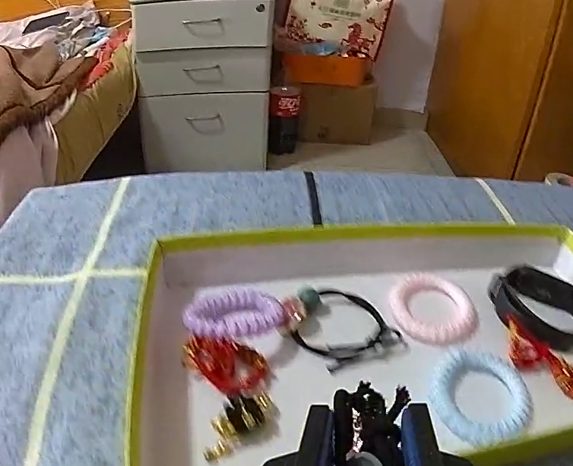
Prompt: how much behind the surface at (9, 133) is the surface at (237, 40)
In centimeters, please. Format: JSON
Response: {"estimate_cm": 55.3}

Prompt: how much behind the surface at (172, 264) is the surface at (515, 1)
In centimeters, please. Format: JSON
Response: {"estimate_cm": 72.6}

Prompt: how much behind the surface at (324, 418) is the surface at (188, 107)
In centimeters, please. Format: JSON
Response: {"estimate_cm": 121.0}

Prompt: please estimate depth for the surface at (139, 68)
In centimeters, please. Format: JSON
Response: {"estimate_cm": 122.4}

